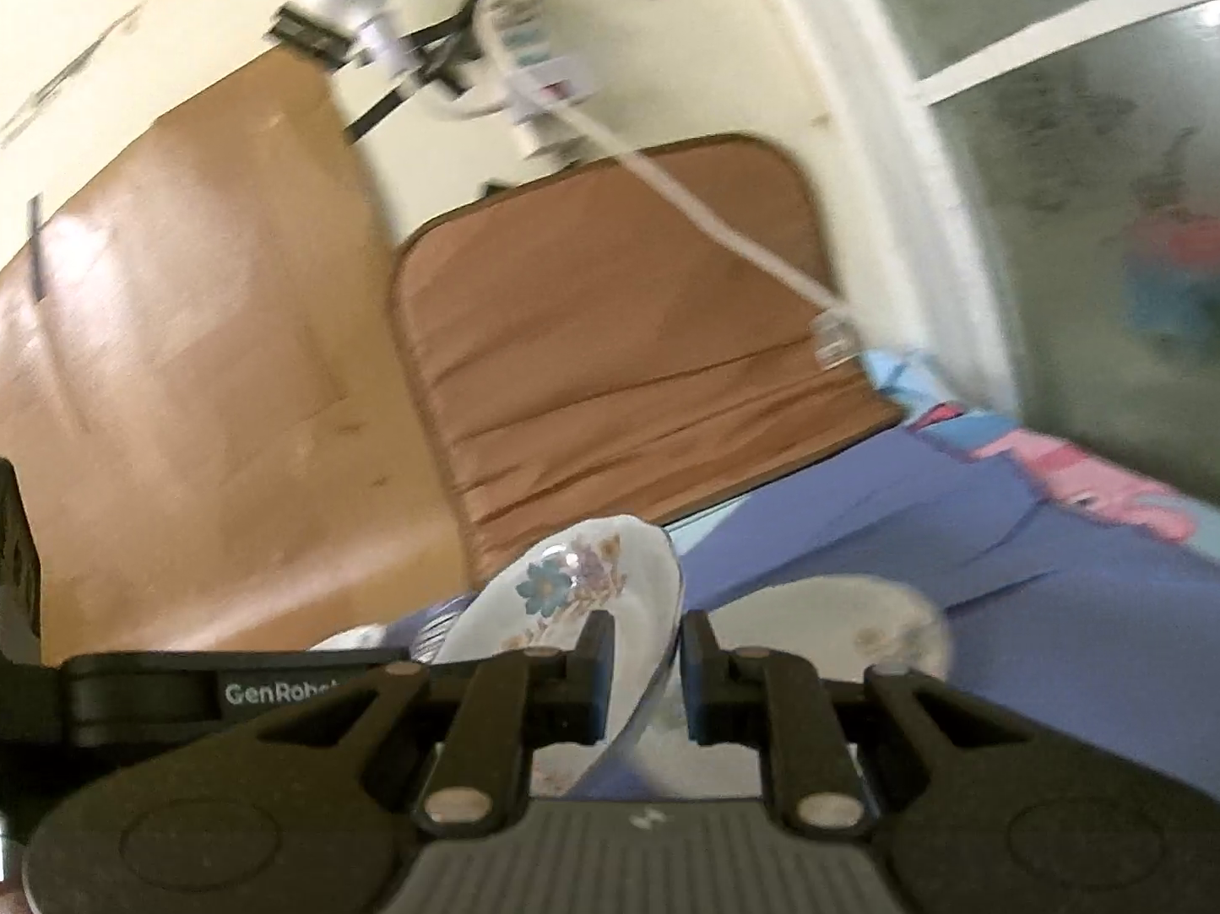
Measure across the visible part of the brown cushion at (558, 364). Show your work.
Real size ≈ 32.6 cm
Edges: (421, 410), (787, 290)
Size in pixels = √((787 - 421)² + (410 - 290)²) = 385 px
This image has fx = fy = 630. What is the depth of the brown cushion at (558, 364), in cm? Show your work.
Distance from the camera = focal length · real size / size in pixels = 630 · 32.6 / 385 = 53.3 cm
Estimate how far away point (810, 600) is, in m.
0.24
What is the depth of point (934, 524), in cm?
27.0
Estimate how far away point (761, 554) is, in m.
0.33
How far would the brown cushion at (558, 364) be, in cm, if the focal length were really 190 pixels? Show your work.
Distance from the camera = focal length · real size / size in pixels = 190 · 32.6 / 385 = 16.1 cm
